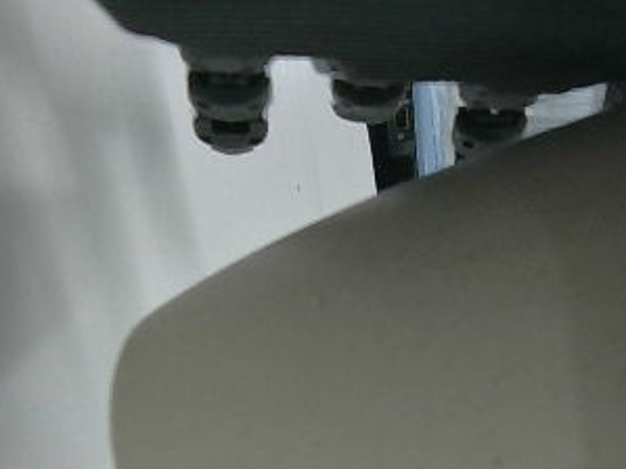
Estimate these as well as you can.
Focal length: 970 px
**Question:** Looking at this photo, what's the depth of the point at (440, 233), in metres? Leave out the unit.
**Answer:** 0.115

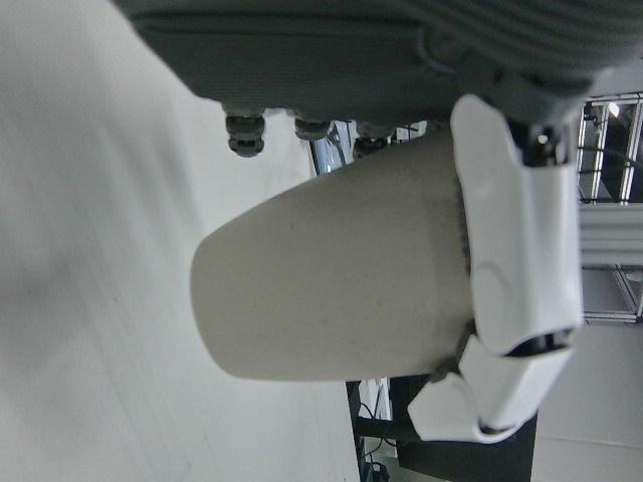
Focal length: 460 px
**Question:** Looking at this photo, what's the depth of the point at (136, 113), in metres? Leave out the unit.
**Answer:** 0.277

